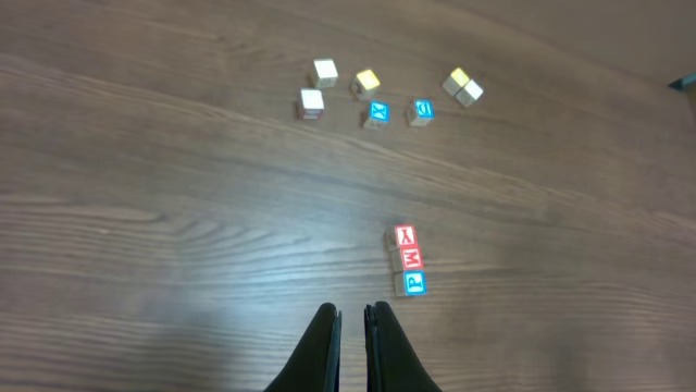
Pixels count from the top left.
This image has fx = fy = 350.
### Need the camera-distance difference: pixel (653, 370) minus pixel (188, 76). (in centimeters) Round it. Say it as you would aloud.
Eleven centimetres

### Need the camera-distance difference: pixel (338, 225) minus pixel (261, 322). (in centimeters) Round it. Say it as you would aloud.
Seven centimetres

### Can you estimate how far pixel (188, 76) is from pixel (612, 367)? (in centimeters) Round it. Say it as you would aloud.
Seventy-nine centimetres

